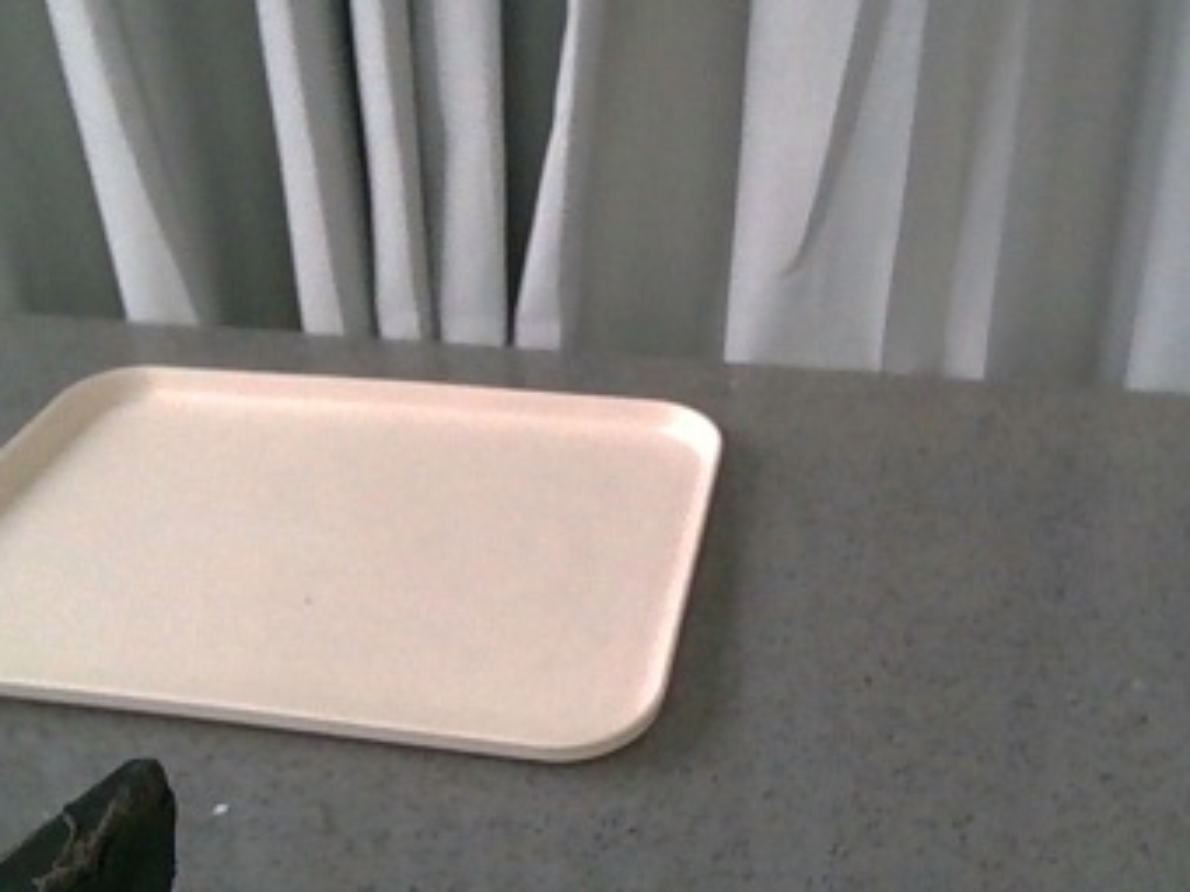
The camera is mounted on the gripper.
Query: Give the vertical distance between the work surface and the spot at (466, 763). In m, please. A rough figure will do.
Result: 0.00 m.
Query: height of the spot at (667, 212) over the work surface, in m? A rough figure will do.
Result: 0.07 m.
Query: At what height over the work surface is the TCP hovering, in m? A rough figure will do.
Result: 0.24 m.
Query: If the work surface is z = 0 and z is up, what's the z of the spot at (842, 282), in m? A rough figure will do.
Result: 0.05 m.
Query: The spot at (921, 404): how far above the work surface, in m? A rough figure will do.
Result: 0.00 m.
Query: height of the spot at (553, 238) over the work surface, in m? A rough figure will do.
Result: 0.06 m.
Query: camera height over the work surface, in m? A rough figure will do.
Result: 0.31 m.
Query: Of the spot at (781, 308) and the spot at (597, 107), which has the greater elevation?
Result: The spot at (597, 107).
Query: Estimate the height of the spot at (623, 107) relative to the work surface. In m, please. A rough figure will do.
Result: 0.13 m.
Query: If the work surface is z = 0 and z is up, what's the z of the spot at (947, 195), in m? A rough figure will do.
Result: 0.10 m.
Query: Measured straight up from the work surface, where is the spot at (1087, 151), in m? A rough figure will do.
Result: 0.11 m.
